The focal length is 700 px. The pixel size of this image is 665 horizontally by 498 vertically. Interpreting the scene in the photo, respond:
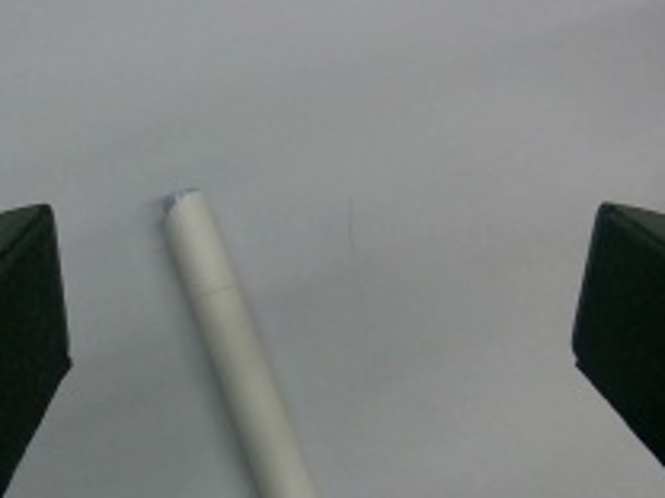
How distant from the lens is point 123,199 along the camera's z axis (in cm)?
18.6

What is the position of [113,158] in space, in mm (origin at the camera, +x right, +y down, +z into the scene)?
(-61, -25, 189)

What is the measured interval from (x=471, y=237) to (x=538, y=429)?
5.5 centimetres

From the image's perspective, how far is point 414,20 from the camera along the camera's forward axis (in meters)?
0.219

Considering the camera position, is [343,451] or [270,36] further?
[270,36]

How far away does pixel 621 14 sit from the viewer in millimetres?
233

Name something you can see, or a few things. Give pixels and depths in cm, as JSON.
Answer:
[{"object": "white pen", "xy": [254, 419], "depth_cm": 16.8}]

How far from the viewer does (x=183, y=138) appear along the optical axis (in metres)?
0.194

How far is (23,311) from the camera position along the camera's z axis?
89 mm

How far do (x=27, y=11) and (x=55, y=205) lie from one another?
61 millimetres

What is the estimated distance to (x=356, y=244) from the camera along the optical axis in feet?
0.638

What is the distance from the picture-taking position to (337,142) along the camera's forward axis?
20.2 cm

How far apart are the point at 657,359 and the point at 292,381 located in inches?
4.05

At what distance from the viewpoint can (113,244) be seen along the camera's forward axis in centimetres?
18.2

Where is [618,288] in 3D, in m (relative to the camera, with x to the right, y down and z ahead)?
(0.041, 0.006, 0.103)

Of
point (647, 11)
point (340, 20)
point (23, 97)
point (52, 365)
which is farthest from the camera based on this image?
point (647, 11)

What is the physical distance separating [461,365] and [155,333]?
0.083 metres
